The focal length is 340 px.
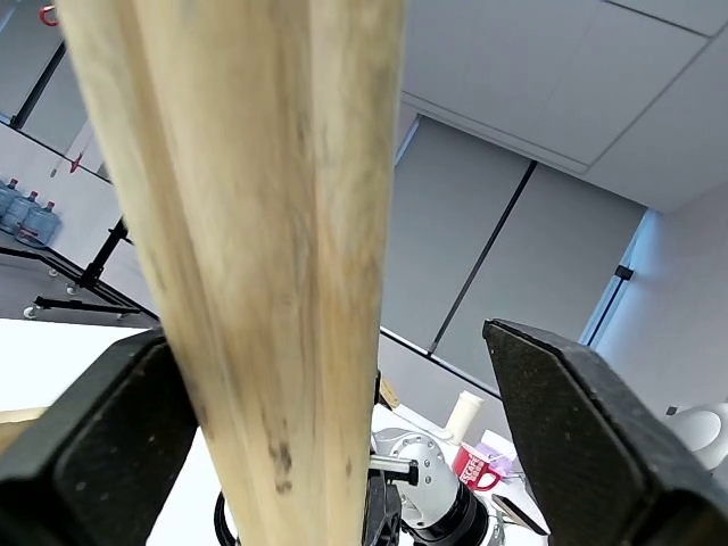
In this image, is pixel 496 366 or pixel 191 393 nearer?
pixel 191 393

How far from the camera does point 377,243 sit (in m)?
0.06

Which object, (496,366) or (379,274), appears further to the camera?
(496,366)

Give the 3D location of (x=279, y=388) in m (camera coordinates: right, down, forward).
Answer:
(-0.016, 0.017, 0.066)

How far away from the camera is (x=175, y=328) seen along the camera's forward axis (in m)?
0.06

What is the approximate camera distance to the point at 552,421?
0.07 meters

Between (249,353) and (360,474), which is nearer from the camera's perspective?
(249,353)

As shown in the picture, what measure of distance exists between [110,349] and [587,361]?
0.09 metres

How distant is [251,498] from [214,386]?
0.03m

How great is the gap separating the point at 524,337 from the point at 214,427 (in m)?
0.07

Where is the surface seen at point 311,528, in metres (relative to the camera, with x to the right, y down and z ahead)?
(-0.013, 0.056, 0.085)

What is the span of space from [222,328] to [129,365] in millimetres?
18

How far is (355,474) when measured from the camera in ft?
0.27

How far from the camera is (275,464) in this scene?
7.4 centimetres

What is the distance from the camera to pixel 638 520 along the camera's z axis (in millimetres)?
47

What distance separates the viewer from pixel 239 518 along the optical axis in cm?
8.6

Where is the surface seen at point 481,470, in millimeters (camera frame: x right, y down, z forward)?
(277, 405, 812)

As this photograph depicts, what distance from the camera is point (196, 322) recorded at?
0.199 feet

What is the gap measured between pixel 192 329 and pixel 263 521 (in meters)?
0.05

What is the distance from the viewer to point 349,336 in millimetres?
64

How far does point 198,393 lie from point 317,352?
0.085 feet
